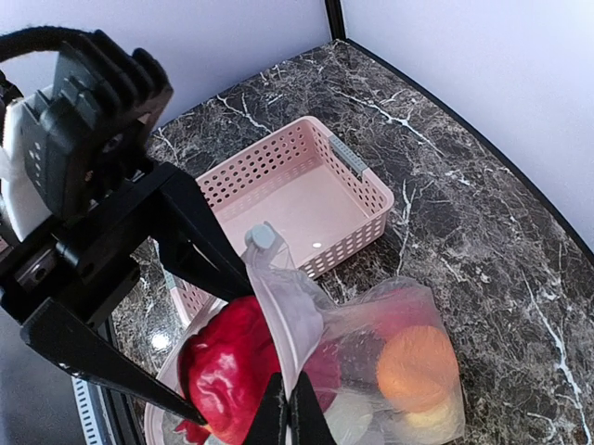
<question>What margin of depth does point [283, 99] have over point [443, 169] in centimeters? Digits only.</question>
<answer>17.3</answer>
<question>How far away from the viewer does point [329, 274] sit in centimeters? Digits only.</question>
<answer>42.4</answer>
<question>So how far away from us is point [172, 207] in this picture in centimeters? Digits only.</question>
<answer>13.9</answer>
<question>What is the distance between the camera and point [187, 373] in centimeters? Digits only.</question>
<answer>11.5</answer>
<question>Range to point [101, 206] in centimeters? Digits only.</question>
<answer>11.9</answer>
